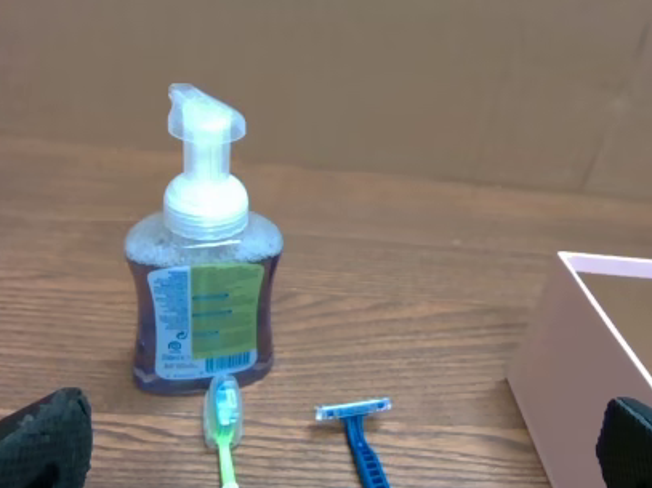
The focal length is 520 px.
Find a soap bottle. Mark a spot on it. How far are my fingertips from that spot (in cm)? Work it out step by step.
Where the fingertips would meet: at (344, 416), depth: about 9.5 cm
Soap bottle: at (204, 245), depth: about 25.8 cm
Forward = object depth - fingertip depth = 25.8 - 9.5 = 16.3 cm
Right of the fingertips: about -7.1 cm
Down from the fingertips: about -2.7 cm
Total distance = sqrt(forward^2 + right^2 + down^2) = sqrt(16.3^2 + (-7.1)^2 + (-2.7)^2) = 18.0 cm
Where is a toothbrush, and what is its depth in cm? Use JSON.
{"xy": [225, 416], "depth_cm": 27.5}
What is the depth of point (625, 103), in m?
0.604
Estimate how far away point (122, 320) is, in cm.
34.9
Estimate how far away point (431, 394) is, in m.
0.326
